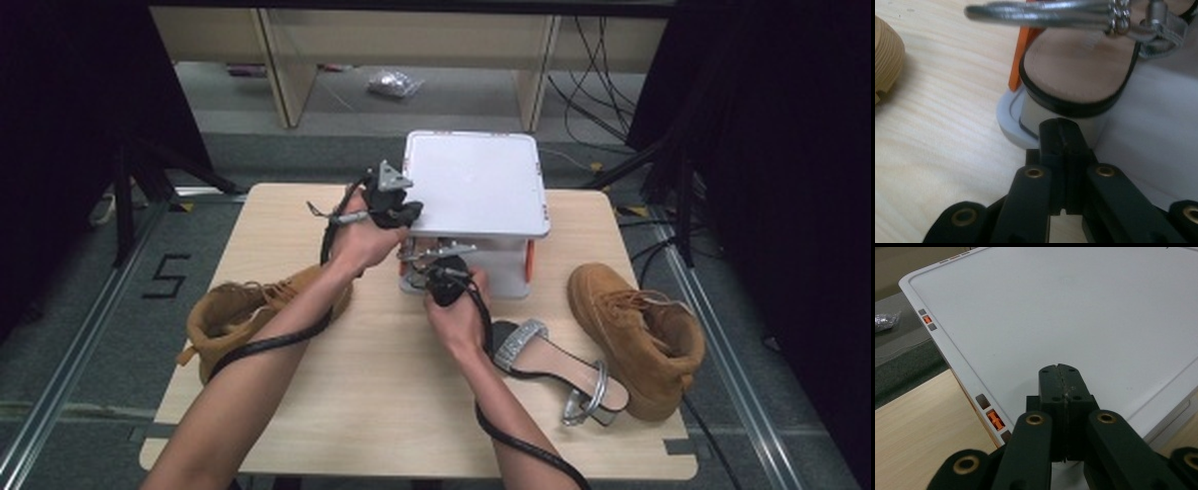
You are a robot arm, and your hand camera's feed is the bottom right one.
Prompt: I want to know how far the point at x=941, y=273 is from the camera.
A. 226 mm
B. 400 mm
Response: A

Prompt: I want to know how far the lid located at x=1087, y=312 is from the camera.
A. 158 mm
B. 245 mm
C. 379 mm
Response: A

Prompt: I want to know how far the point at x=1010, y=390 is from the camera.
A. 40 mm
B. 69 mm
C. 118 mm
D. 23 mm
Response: C

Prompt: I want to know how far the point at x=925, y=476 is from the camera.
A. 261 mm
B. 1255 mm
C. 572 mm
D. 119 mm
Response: A

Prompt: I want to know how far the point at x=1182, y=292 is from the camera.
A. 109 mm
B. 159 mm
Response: B

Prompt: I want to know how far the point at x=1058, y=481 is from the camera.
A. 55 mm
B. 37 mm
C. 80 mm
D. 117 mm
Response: C

